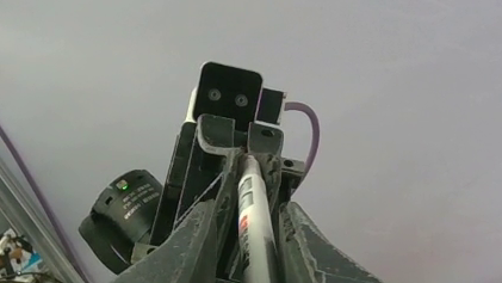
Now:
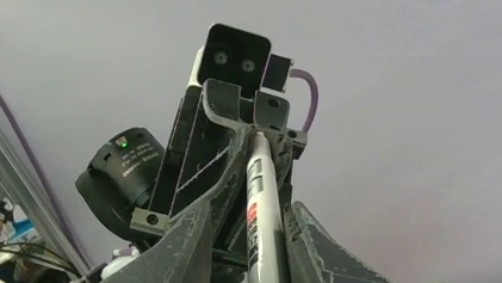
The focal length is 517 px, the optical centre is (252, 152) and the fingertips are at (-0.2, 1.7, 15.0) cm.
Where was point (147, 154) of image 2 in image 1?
[147, 195]
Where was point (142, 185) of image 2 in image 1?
[143, 226]
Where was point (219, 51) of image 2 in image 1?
[213, 89]
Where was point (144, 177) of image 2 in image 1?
[145, 218]
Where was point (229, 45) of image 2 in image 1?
[222, 82]
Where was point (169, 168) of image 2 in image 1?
[168, 203]
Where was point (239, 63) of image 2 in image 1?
[232, 99]
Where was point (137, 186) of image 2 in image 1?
[139, 228]
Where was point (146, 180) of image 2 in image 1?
[146, 221]
